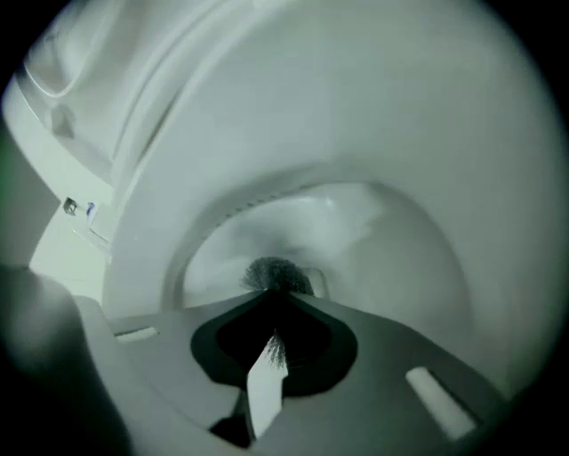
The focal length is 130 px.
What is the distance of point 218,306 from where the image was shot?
0.070 m
